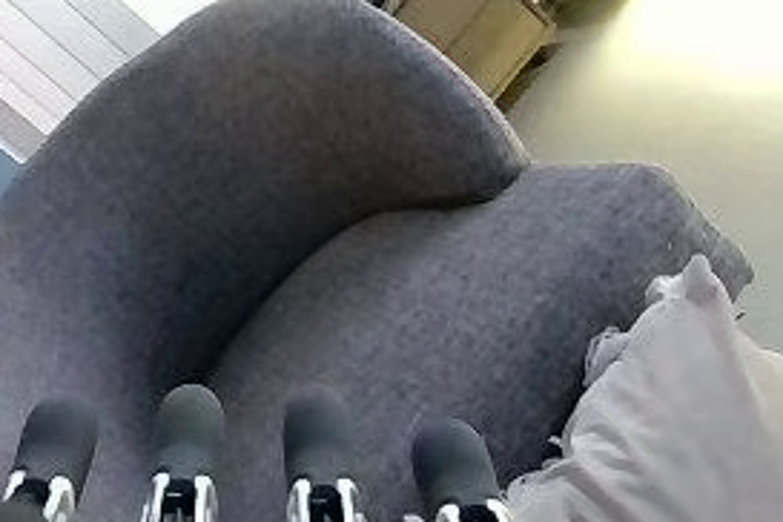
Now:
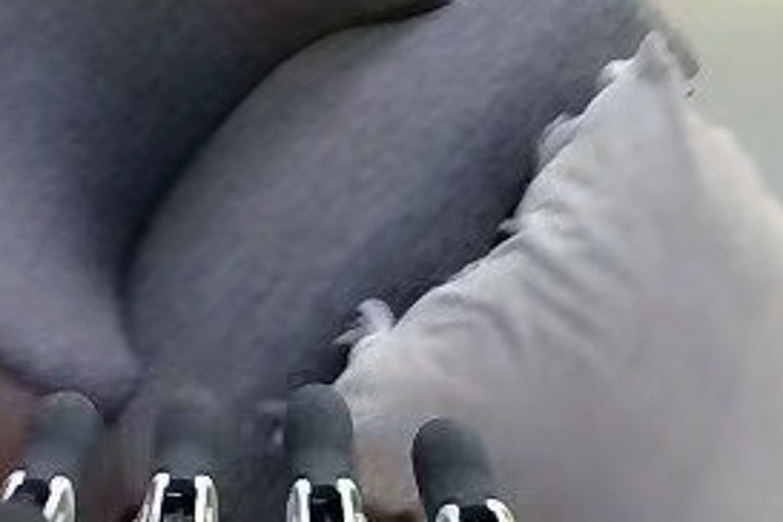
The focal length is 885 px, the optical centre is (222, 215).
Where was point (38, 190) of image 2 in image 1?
[88, 362]
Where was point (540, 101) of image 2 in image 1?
[585, 313]
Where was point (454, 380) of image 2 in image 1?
out of view
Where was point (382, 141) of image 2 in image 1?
[426, 342]
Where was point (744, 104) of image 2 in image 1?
out of view
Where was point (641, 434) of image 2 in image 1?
out of view
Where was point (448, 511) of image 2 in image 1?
on the gripper
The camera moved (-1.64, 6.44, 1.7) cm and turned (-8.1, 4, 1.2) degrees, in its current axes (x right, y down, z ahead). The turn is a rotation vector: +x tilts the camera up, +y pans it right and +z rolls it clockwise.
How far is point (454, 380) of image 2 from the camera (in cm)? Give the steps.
In image 1: out of view, so can't triangulate
Depth ≈ 65.2 cm
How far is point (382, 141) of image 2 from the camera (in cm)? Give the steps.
In image 1: (426, 342)
Lens distortion: small
Corrected for the turn = (426, 342) rotated by (8.1, -4, -1.2) degrees = (361, 212)
Shift in y = 212 − 141 = 71 px
Pixels from centre = 212 − 215 = -3 px
Depth = (focal length × move down − pixels from centre × move ahead) ÷ shift = (885 × 6.44 − (-3) × 1.7) ÷ 71 = (5699.4 − (-5.1)) ÷ 71 = 5704.5 ÷ 71 = 80.3 cm
